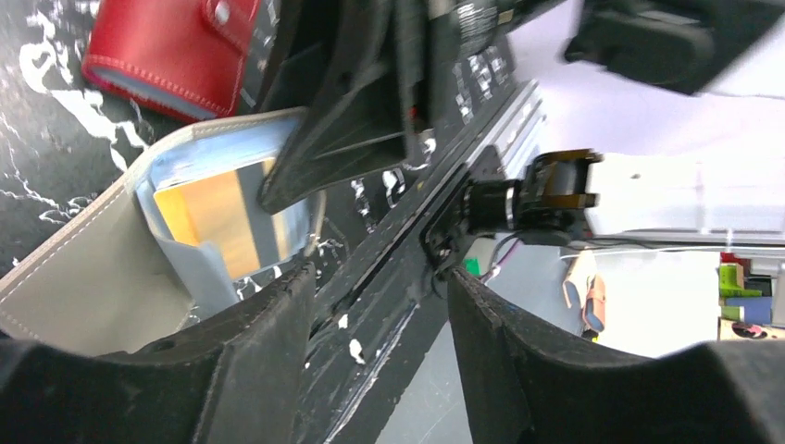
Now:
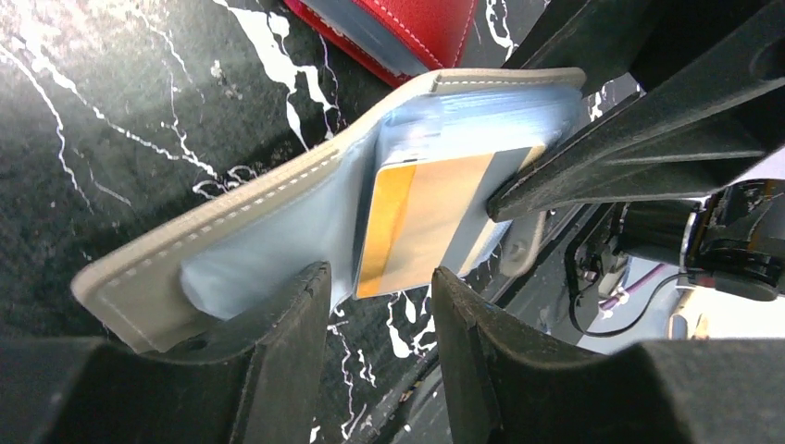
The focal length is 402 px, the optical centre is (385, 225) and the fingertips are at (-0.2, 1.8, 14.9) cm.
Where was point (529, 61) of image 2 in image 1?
[261, 107]
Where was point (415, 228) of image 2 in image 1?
[212, 228]
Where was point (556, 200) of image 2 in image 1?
[307, 189]
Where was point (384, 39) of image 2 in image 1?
[173, 99]
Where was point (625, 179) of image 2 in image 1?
[347, 165]
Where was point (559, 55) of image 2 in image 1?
[280, 101]
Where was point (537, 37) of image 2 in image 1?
[263, 92]
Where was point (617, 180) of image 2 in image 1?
[346, 168]
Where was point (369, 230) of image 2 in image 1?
[175, 235]
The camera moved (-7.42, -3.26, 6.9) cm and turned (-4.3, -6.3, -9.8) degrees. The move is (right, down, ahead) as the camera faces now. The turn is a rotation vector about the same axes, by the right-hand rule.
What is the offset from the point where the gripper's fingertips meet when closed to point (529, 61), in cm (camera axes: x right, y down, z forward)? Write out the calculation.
Same point in image 1: (261, 107)
Lens distortion: small
With the camera's turn undone = (261, 107) rotated by (4.3, 6.3, 9.8) degrees = (329, 61)
Shift in x = 329 - 529 = -200 px
Pixels from centre = 329 - 385 = -56 px
Depth = (focal length · move right - pixels from centre · move ahead) / shift = (402 · (-7.42) - (-56) · 6.9) / (-200) = (-2982.84 - (-386.4)) / (-200) = -2596.44 / (-200) = 13.0 cm
Right of the camera = (x - centre x) · depth / focal length = (529 - 385) · 13.0 / 402 = 4.7 cm
Down from the camera = (y - centre y) · depth / focal length = (61 - 225) · 13.0 / 402 = -5.3 cm
From the fingertips = (right, down, depth) - fingertips = (4.7, -5.3, 13.0) - (-0.2, 1.8, 14.9) = (4.9, -7.1, -1.9) cm
Between the fingers? no
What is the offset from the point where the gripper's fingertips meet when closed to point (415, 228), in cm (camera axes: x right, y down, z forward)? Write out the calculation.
Same point in image 1: (212, 228)
Lens distortion: small
With the camera's turn undone = (212, 228) rotated by (4.3, 6.3, 9.8) degrees = (266, 174)
Shift in x = 266 - 415 = -149 px
Pixels from centre = 266 - 385 = -119 px
Depth = (focal length · move right - pixels from centre · move ahead) / shift = (402 · (-7.42) - (-119) · 6.9) / (-149) = (-2982.84 - (-821.1)) / (-149) = -2161.74 / (-149) = 14.5 cm
Right of the camera = (x - centre x) · depth / focal length = (415 - 385) · 14.5 / 402 = 1.1 cm
Down from the camera = (y - centre y) · depth / focal length = (228 - 225) · 14.5 / 402 = 0.1 cm
From the fingertips = (right, down, depth) - fingertips = (1.1, 0.1, 14.5) - (-0.2, 1.8, 14.9) = (1.3, -1.7, -0.4) cm
Between the fingers? maybe
